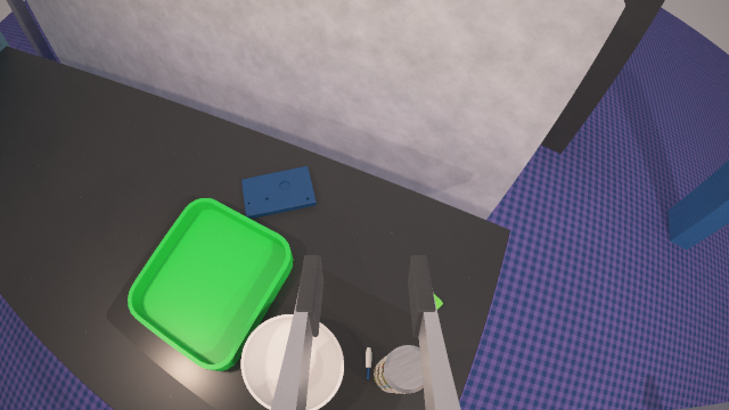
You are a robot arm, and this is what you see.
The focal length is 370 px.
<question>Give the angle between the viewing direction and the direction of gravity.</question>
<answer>Approximately 29°</answer>
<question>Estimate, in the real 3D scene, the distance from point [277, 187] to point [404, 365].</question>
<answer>Approximately 36.1 cm</answer>
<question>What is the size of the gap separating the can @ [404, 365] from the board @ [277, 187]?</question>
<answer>Approximately 26.4 cm</answer>
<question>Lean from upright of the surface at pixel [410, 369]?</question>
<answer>Approximately 90°</answer>
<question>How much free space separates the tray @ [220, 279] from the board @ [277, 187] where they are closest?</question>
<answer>Approximately 0.7 cm</answer>
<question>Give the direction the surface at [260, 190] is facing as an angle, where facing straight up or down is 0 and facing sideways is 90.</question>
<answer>Approximately 0°</answer>
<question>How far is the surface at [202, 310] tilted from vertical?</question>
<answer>Approximately 90°</answer>
